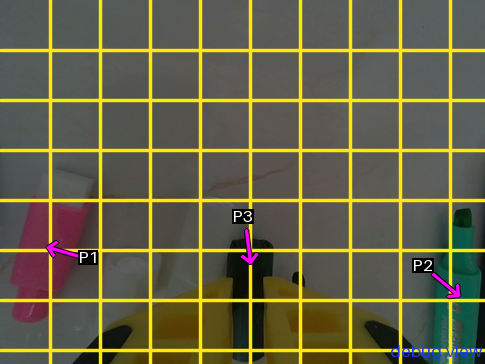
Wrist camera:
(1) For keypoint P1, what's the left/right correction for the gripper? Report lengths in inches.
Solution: Left by 2.0 inches.
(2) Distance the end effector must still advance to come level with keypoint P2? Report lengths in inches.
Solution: 0.9 inches.
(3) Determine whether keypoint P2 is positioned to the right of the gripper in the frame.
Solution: Yes.
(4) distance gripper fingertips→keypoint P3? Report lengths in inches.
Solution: 0.5 inches.
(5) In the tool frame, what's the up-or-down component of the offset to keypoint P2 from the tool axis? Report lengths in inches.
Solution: Down by 1.0 inches.
